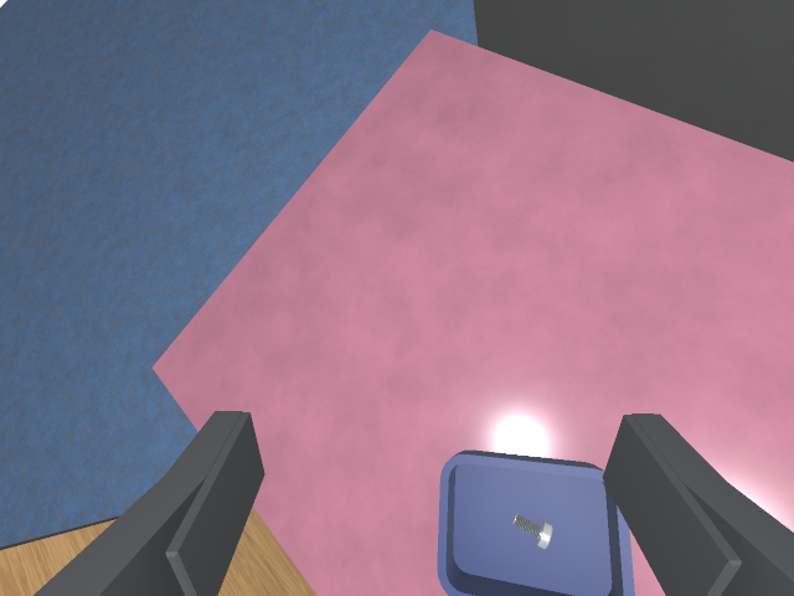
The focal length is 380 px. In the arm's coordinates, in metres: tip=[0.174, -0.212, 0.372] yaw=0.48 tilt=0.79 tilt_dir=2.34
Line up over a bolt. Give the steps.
Bolt: pixel (535, 530)
Where the gripper would land if lowered vertically: (494, 420)
Gap right in the image ≈ 0.029 m
Gap up in the image ≈ -0.086 m
Image right, in the arm's axes = (cos(yaw), sin(yaw)) = (cos(0.48), sin(0.48)) = (0.887, 0.462)
Image up, in the arm's axes = (-sin(yaw), cos(yaw)) = (-0.462, 0.887)
Move = gap right × image right + gap up × image up = 0.029 × (0.887, 0.462) + (-0.086) × (-0.462, 0.887) = (0.065, -0.063) m
New position = tip + move = (0.174, -0.212) + (0.065, -0.063) = (0.239, -0.275) m
Length of the move = √(0.065² + (-0.063)²) = 0.091 m
Lined up to begin with (within 0.02 m)? 0.091 ≥ 0.02, so no
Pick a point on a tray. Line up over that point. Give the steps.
Tray: pixel (511, 551)
Where the gripper would land if lowered vertically: (494, 420)
Gap right in the image ≈ 0.008 m
Gap up in the image ≈ -0.108 m
Image right, in the arm's axes = (cos(yaw), sin(yaw)) = (cos(0.48), sin(0.48)) = (0.887, 0.462)
Image up, in the arm's axes = (-sin(yaw), cos(yaw)) = (-0.462, 0.887)
Move = gap right × image right + gap up × image up = 0.008 × (0.887, 0.462) + (-0.108) × (-0.462, 0.887) = (0.057, -0.092) m
New position = tip + move = (0.174, -0.212) + (0.057, -0.092) = (0.231, -0.304) m
Length of the move = √(0.057² + (-0.092)²) = 0.108 m
Lined up to begin with (within 0.02 m)? 0.108 ≥ 0.02, so no
